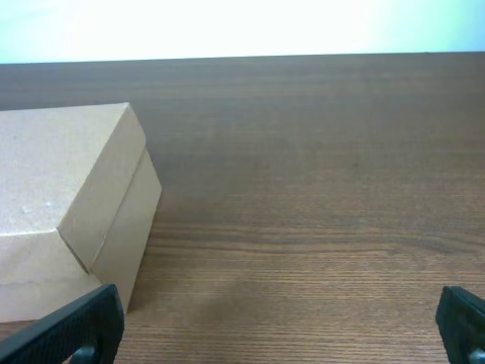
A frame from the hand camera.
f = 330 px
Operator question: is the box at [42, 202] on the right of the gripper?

No

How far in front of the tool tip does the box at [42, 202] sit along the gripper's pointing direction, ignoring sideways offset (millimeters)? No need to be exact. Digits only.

90

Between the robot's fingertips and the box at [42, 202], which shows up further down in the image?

The robot's fingertips

